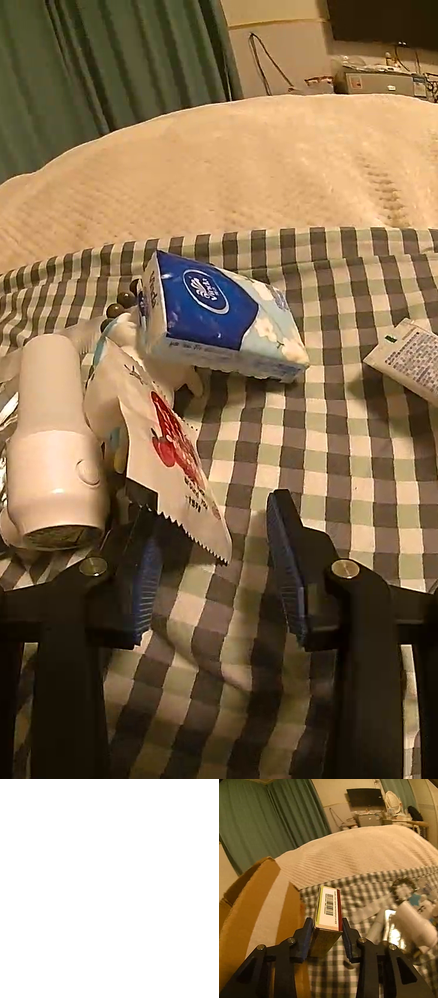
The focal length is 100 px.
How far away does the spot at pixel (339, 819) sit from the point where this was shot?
156.6 cm.
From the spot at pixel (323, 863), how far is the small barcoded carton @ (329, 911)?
21.2 cm.
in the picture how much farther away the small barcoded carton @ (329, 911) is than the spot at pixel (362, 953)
4.7 cm.
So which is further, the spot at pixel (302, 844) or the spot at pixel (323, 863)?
The spot at pixel (302, 844).
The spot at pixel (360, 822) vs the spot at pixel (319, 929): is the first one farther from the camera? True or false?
True.
